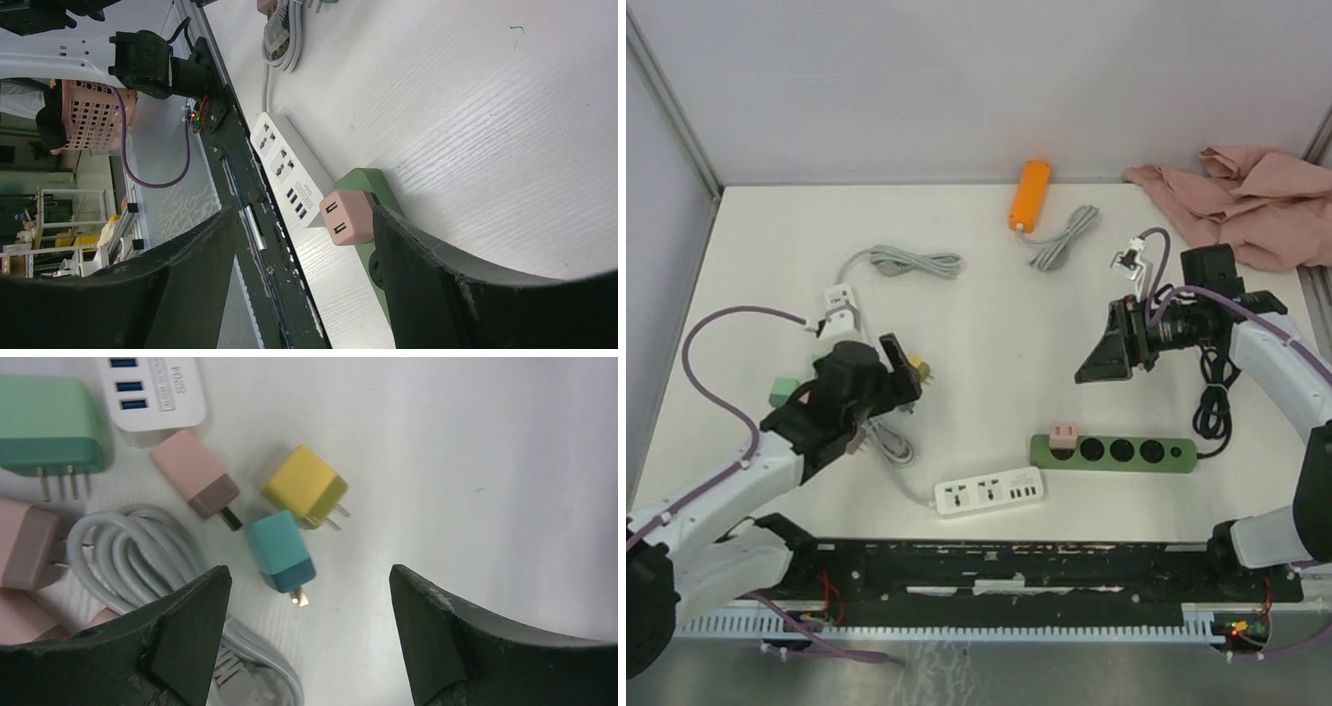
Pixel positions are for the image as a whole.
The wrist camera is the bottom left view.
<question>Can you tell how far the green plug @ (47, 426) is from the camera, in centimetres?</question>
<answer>15.4</answer>
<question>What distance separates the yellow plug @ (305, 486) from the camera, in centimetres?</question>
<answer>20.4</answer>
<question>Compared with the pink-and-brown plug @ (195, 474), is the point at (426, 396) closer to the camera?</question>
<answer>no</answer>
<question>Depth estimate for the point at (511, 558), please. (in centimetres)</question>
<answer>31.2</answer>
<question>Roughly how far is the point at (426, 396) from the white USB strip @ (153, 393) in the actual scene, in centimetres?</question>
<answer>21.8</answer>
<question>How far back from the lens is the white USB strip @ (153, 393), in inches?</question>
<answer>6.7</answer>
